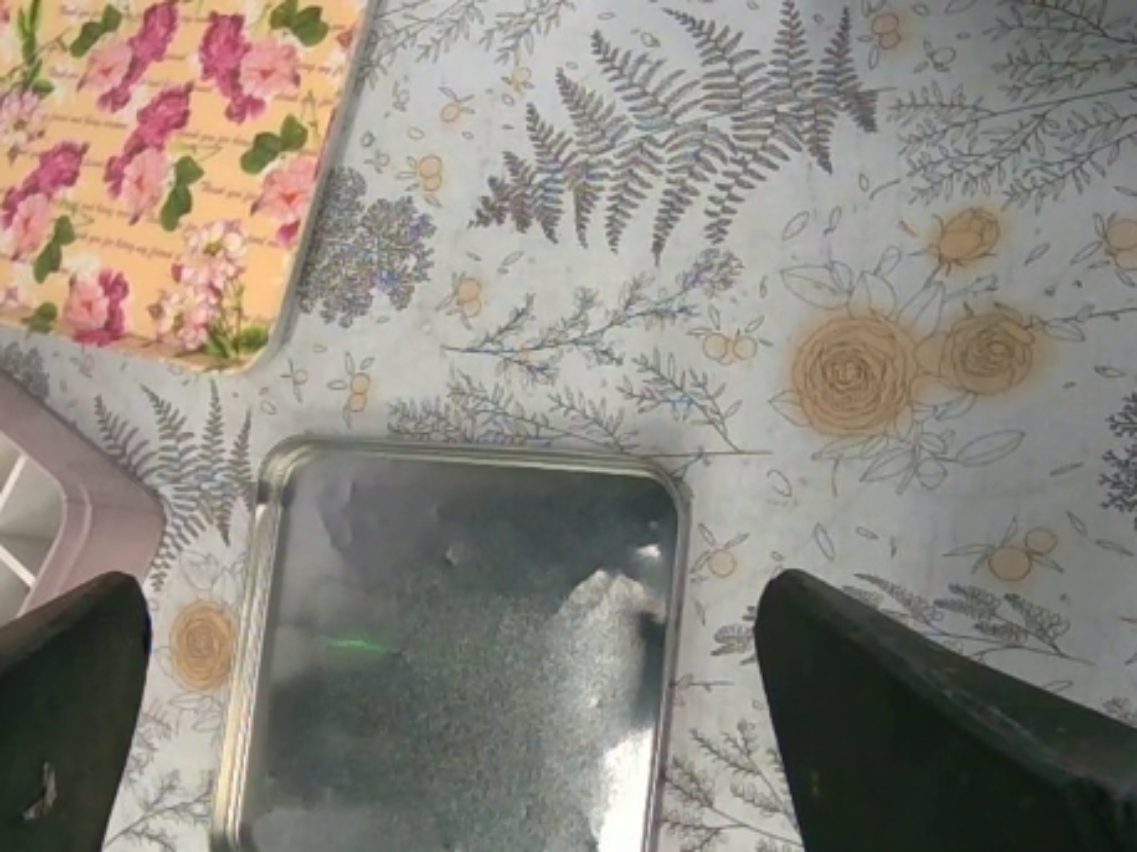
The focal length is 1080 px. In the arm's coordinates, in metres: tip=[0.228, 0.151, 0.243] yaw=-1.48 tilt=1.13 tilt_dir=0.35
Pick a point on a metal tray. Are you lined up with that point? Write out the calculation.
Metal tray: at (465, 570)
Where the gripper would land if lowered straight down: (804, 637)
Gap right in the picture ≈ -0.125 m
Gap up in the picture ≈ 0.027 m
Picture right, in the arm's axes = (cos(yaw), sin(yaw)) = (cos(-1.48), sin(-1.48)) = (0.091, -0.996)
Picture up, in the arm's axes = (-sin(yaw), cos(yaw)) = (0.996, 0.091)
Move = gap right · picture right + gap up · picture up = -0.125 · (0.091, -0.996) + 0.027 · (0.996, 0.091) = (0.016, 0.127) m
Target = tip + move = (0.228, 0.151) + (0.016, 0.127) = (0.244, 0.278) m
Length of the move = √(0.016² + 0.127²) = 0.128 m
Lined up (within 0.02 m)? 0.128 ≥ 0.02, so no
